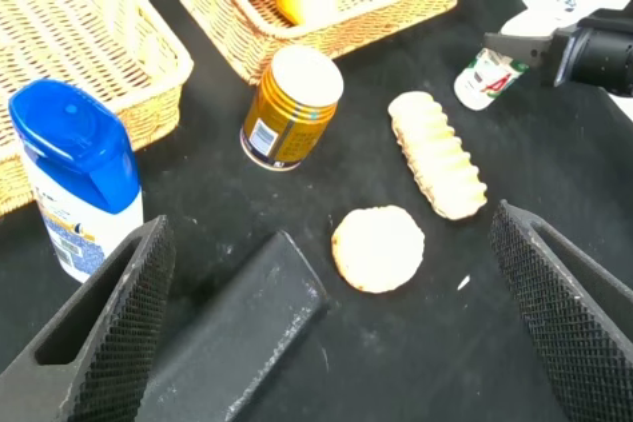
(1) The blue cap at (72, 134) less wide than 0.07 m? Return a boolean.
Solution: True
